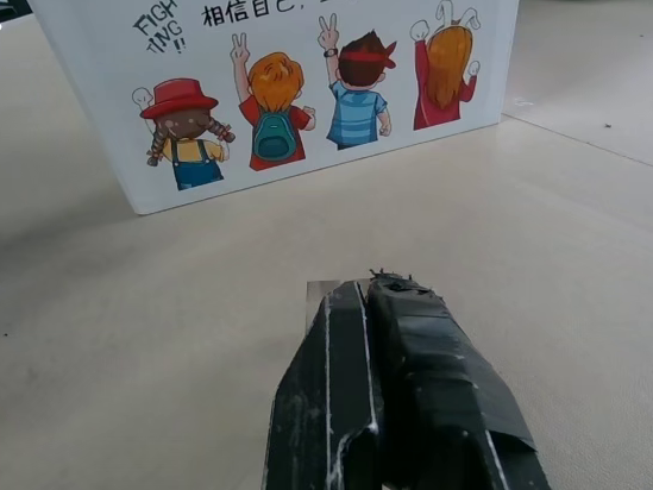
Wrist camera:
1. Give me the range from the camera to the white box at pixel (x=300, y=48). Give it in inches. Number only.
6.9
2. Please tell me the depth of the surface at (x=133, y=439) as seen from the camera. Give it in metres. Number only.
0.122
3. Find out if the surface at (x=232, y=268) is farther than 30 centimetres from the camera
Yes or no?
no
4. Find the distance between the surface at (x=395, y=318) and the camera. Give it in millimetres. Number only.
73
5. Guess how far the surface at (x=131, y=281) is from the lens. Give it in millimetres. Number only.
170
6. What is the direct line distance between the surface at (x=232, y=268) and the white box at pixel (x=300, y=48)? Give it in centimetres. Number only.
8.5
